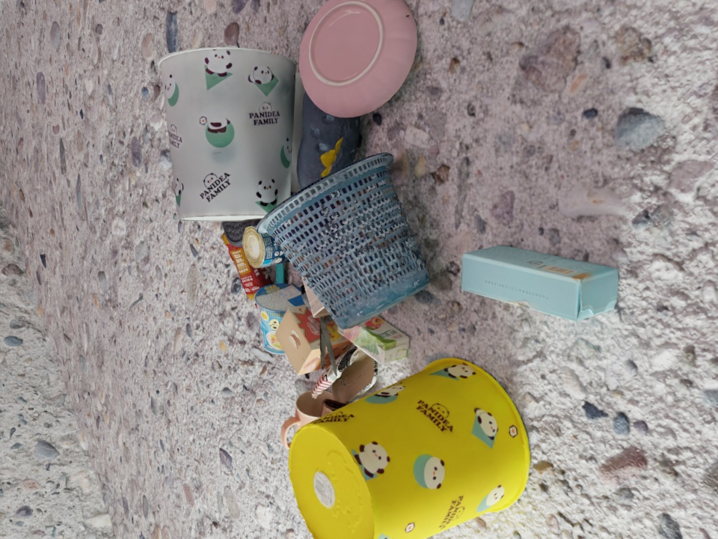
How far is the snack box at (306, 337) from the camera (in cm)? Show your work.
Opposite edges: (285, 313), (320, 368)
True span ≈ 11.4 cm
Span in the image = √((320 - 285)² + (368 - 313)²) = 65 px
Focal length ≈ 690 px
Distance from the camera = focal length · true span / span in the image = 690 · 11.4 / 65 = 121.0 cm
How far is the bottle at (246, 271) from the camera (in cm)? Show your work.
Opposite edges: (223, 232), (252, 301)
True span ≈ 14.6 cm
Span in the image = √((252 - 223)² + (301 - 232)²) = 75 px
Distance from the camera = focal length · true span / span in the image = 690 · 14.6 / 75 = 134.3 cm
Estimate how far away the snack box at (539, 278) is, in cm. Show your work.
Opposite edges: (461, 267), (617, 299)
True span ≈ 18.9 cm
Span in the image = √((617 - 461)² + (299 - 267)²) = 159 px
Distance from the camera = focal length · true span / span in the image = 690 · 18.9 / 159 = 82.0 cm
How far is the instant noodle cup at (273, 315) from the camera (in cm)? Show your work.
Opposite edges: (280, 283), (280, 354)
True span ≈ 13.3 cm
Span in the image = 354 - 283 = 71 px
Distance from the camera = focal length · true span / span in the image = 690 · 13.3 / 71 = 129.3 cm
